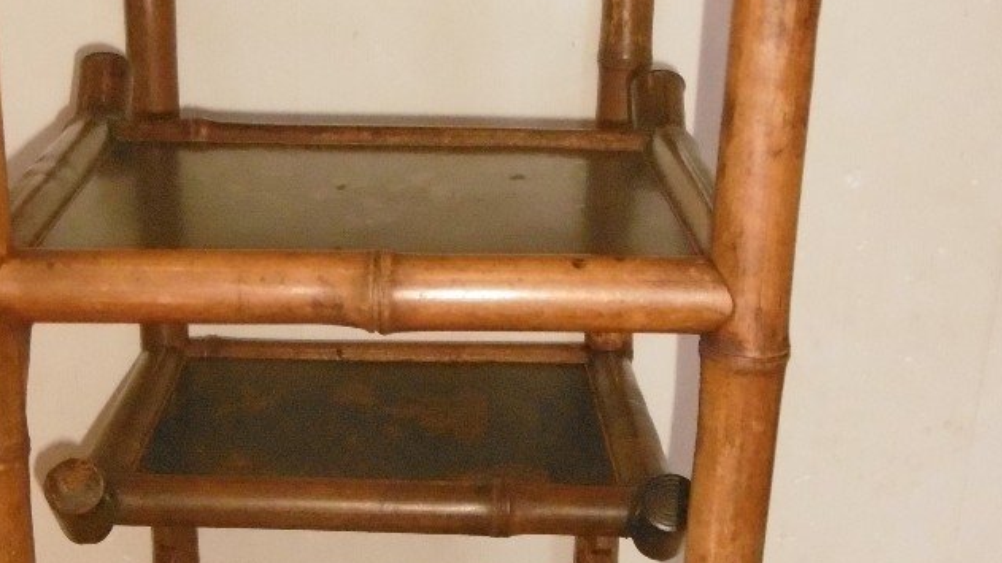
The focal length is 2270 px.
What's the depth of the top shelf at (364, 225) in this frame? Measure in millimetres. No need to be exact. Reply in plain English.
About 950 mm.

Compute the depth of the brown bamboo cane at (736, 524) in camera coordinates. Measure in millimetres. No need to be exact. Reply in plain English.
Looks like 901 mm.

